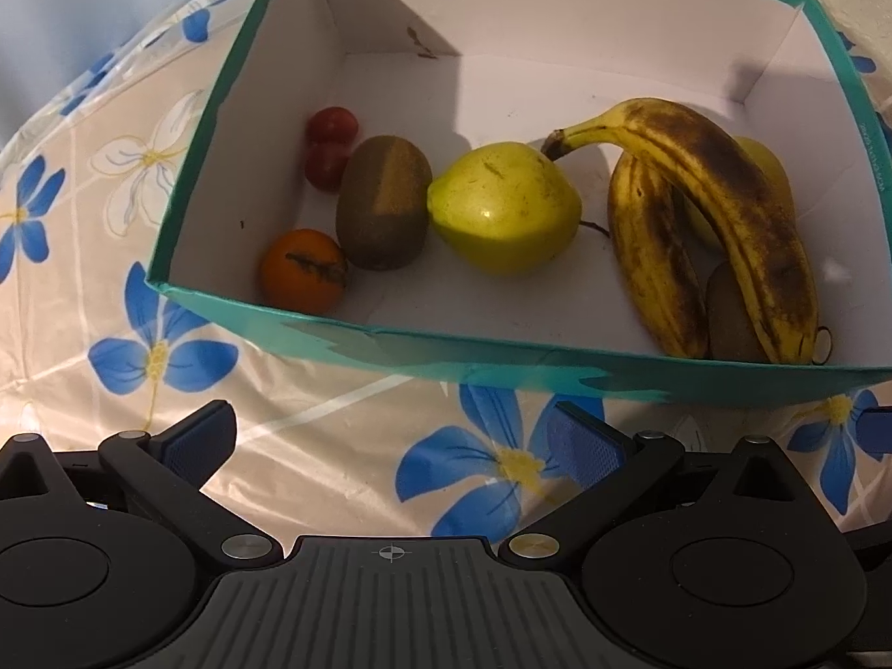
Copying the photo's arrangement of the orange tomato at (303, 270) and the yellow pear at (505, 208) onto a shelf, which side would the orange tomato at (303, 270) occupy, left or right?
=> left
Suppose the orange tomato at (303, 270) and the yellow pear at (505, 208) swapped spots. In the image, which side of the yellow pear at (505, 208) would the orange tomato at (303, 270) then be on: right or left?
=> right
